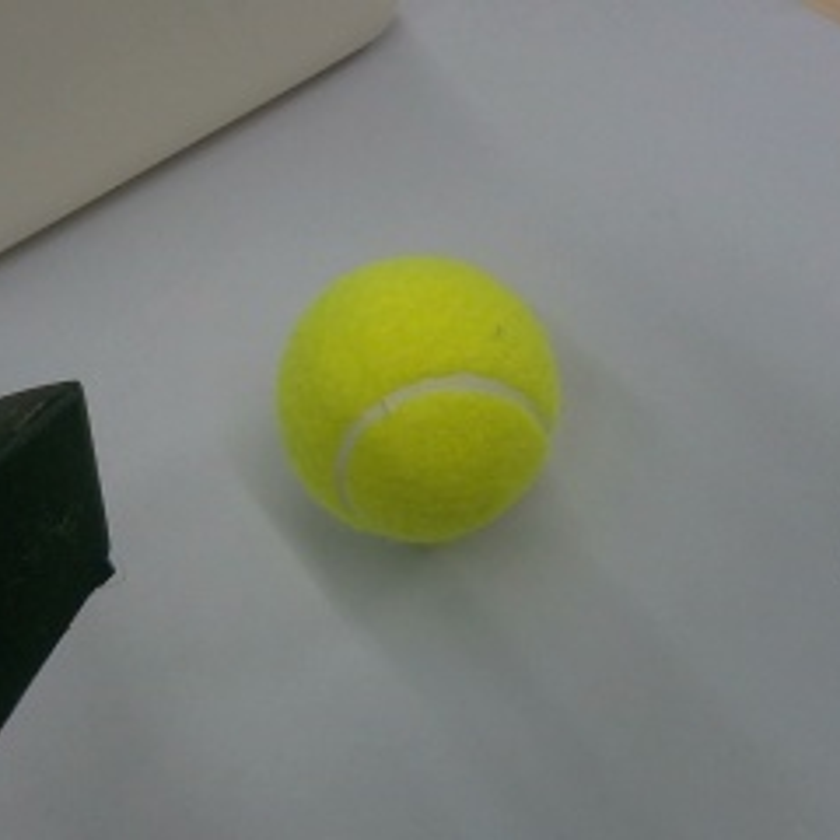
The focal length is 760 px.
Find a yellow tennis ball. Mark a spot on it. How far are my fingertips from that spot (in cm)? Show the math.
Where the fingertips would meet: at (482, 463), depth ~ 11.2 cm
Yellow tennis ball: at (414, 369), depth ~ 15.3 cm
Forward = object depth - fingertip depth = 15.3 - 11.2 = 4.1 cm
Right of the fingertips ~ -1.0 cm
Down from the fingertips ~ -1.7 cm
Distance = sqrt(forward**2 + right**2 + down**2) = sqrt(4.1**2 + (-1.0)**2 + (-1.7)**2) = 4.5 cm
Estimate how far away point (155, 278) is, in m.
0.25
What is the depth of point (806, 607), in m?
0.19
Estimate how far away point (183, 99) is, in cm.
25.1
